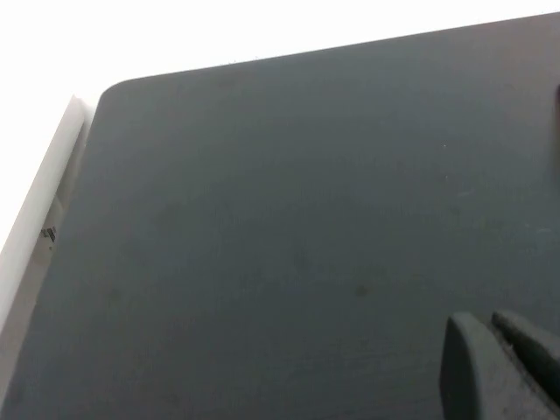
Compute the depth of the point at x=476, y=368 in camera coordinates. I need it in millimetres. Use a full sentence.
In this image, the depth of the point at x=476, y=368 is roughly 87 millimetres.

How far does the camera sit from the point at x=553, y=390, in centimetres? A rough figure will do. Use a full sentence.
The depth of the point at x=553, y=390 is 8 centimetres.

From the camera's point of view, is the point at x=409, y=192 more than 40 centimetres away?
no

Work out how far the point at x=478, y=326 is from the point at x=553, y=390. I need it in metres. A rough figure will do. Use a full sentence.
The segment joining the point at x=478, y=326 and the point at x=553, y=390 has a length of 0.02 metres.

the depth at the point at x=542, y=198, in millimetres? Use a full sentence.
The estimated depth of the point at x=542, y=198 from the camera is 318 millimetres.

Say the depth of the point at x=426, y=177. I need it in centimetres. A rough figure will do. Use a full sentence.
Seen from the camera, the point at x=426, y=177 lies at a depth of 34 centimetres.

